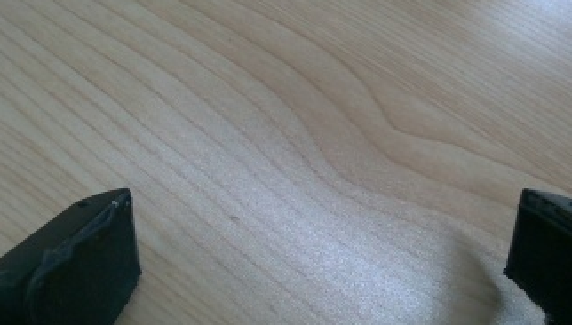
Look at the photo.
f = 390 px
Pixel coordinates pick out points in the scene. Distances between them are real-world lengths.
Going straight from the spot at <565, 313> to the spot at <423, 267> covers 4 cm.
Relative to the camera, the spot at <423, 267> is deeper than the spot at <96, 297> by 4 cm.
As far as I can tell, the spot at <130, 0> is 14 cm from the camera.
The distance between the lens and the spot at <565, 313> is 7 cm.
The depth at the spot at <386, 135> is 12 cm.
